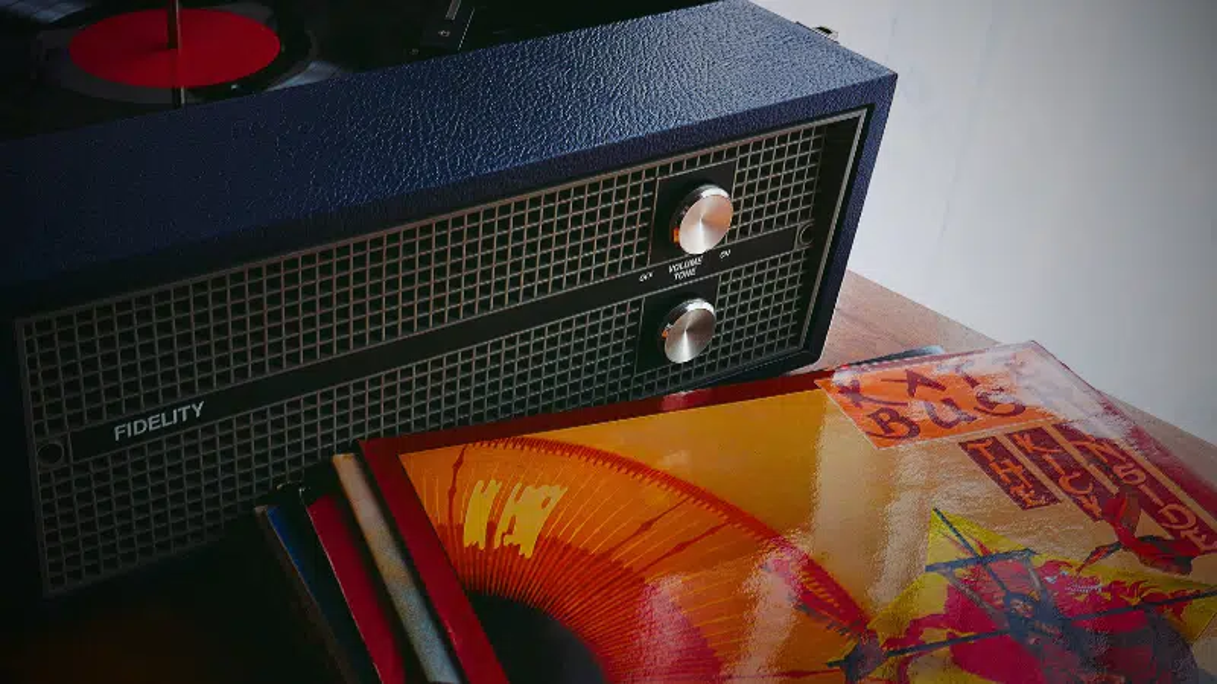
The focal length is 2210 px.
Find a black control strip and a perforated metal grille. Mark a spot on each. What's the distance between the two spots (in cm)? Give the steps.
Black control strip: at (417, 348), depth ≈ 92.2 cm
Perforated metal grille: at (381, 289), depth ≈ 89.4 cm
Difference in the image plane ≈ 2.7 cm
Depth difference = 92.2 - 89.4 = 2.8 cm
Total distance = √(difference in the image plane² + depth difference²) = √(2.7² + 2.8²) = 3.9 cm
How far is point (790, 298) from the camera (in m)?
1.064
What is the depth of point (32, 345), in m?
0.815
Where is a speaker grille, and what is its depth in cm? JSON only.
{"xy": [388, 310], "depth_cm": 90.4}
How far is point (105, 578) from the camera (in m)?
0.890
